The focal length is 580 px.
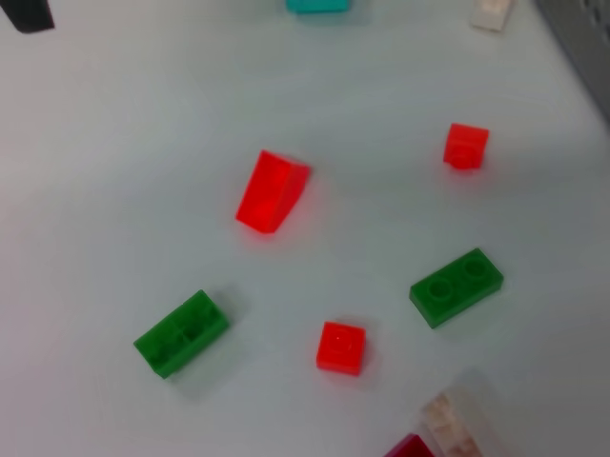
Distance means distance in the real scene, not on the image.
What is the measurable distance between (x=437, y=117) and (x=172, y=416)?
0.170m

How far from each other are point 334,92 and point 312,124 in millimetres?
21

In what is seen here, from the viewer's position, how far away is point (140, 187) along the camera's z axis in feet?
0.872

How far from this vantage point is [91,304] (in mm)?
240

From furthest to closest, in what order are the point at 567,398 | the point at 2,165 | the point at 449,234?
the point at 2,165
the point at 449,234
the point at 567,398

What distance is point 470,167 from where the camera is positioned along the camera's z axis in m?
0.248

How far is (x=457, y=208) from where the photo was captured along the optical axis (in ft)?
0.792

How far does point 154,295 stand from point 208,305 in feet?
0.098

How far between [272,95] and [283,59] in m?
0.024

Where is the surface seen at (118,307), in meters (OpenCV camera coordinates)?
(-0.079, 0.032, 0.238)

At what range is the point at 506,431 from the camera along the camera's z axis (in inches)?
7.84

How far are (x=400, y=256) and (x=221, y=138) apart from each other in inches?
4.08

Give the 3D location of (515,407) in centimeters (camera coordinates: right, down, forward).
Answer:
(7.1, 6.1, 20.3)

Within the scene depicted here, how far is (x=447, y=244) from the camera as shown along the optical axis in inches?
9.21

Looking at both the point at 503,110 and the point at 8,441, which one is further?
the point at 503,110

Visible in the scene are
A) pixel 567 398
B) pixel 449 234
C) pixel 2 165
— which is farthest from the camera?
pixel 2 165

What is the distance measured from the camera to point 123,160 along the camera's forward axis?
274 millimetres

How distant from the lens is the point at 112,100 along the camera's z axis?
294 millimetres

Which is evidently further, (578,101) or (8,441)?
(578,101)

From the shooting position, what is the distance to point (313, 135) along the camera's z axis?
0.268 m

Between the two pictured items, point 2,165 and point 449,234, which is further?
point 2,165

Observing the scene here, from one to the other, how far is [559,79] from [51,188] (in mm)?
239

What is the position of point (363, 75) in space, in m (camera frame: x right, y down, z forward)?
(0.025, -0.076, 0.281)
